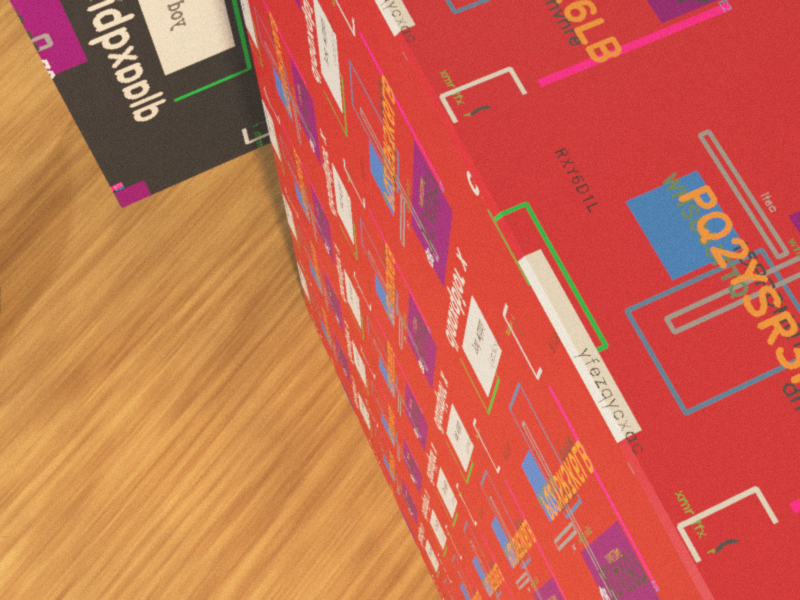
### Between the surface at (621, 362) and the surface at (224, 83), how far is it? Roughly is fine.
0.33 m

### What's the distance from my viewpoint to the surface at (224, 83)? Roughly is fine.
0.42 m

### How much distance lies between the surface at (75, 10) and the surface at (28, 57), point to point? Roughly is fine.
0.16 m

